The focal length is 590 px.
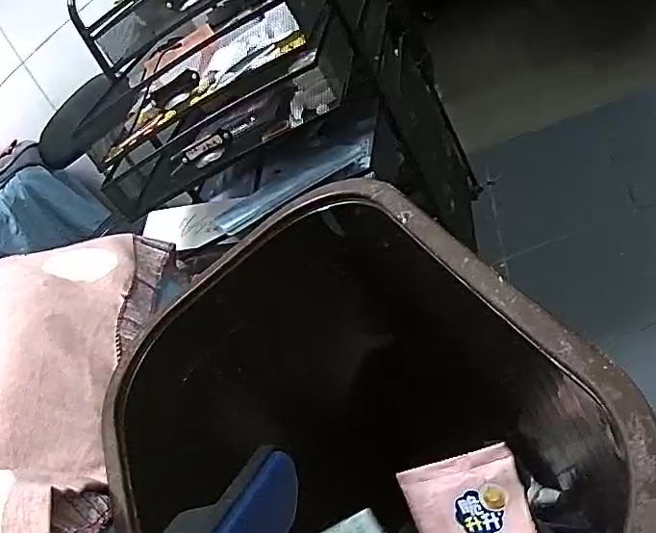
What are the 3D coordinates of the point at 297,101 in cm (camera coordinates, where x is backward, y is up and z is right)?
(-65.6, 18.4, -4.1)

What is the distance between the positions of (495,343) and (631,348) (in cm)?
74.6

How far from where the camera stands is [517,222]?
126.6 cm

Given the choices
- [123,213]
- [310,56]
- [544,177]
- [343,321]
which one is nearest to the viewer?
[343,321]

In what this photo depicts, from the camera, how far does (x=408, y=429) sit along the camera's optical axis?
43.9 centimetres

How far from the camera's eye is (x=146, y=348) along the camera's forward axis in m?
0.353

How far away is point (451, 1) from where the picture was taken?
2.838 metres

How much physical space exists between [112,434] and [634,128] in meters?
1.372

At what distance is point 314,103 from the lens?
2.103 ft

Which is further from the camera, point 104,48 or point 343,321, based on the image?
point 104,48

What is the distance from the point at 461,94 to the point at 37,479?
73.84 inches

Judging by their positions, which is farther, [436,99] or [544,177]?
[544,177]

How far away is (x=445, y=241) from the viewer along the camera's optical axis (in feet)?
0.842

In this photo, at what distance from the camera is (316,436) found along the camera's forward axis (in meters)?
0.420

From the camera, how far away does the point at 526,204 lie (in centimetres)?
129.2

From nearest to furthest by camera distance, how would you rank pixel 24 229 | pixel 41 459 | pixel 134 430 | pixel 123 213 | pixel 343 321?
pixel 41 459
pixel 134 430
pixel 343 321
pixel 123 213
pixel 24 229

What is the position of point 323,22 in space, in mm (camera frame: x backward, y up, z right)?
(-646, 277, -18)

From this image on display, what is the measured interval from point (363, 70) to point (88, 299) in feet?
1.520

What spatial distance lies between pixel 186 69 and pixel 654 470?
2.015 feet

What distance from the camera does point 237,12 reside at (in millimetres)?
710

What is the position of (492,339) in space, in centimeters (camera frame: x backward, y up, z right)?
(-25.5, -3.2, 7.3)

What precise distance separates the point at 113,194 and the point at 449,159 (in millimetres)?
682

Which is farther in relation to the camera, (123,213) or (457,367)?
(123,213)
